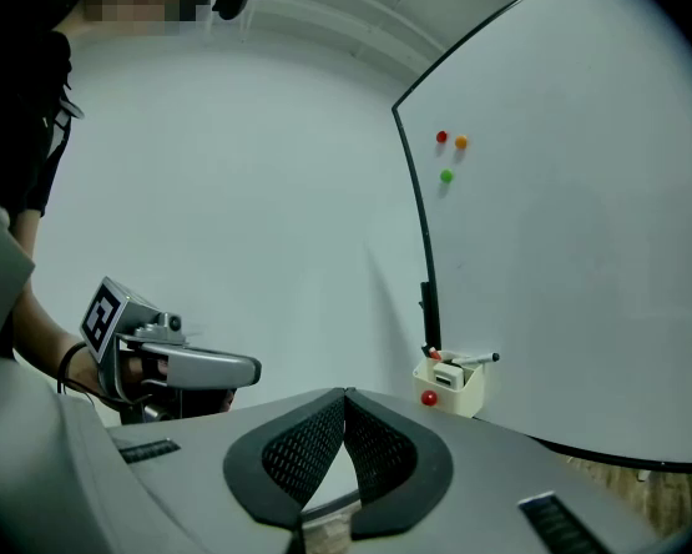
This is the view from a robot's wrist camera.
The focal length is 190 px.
[request] Let me check the distance from the surface at (186,181) to the surface at (348,130).
[reply] 917 mm
[request] distance camera the surface at (249,348)
[reply] 596 mm
[request] What's the depth to the surface at (211,216)?
[reply] 602 mm
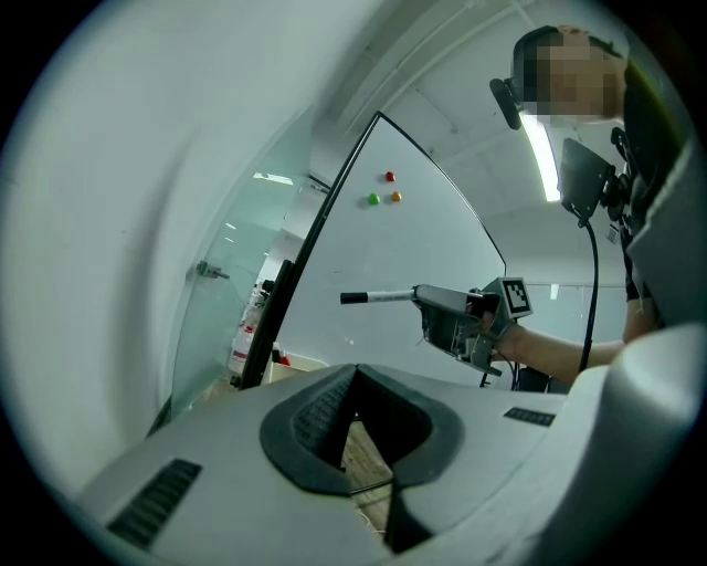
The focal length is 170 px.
[request] Let me check the distance from the surface at (361,318) to the surface at (303,156).
[reply] 1669 mm
[request] distance camera the surface at (361,318)
[reply] 372 mm
[request] What's the depth to the surface at (306,167)?
[reply] 1553 mm
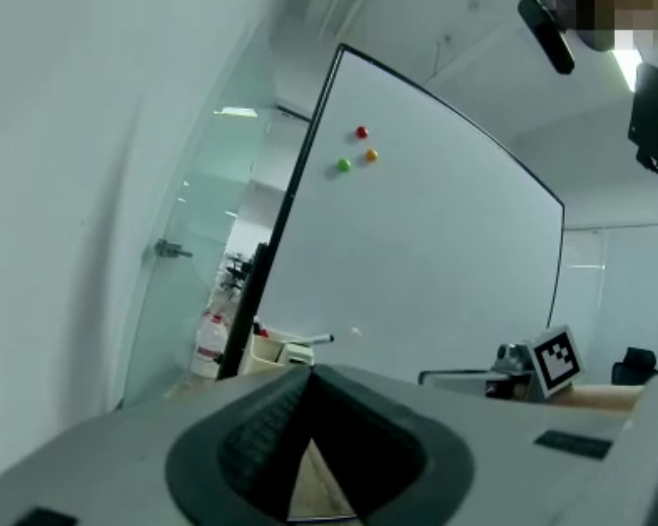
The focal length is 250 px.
[request] Let me check the distance from the surface at (435,349) to the surface at (453,92).
[reply] 3371 mm
[request] distance camera the surface at (169,137)
[reply] 748 mm
[request] What's the depth to the surface at (453,92)?
[reply] 2653 mm
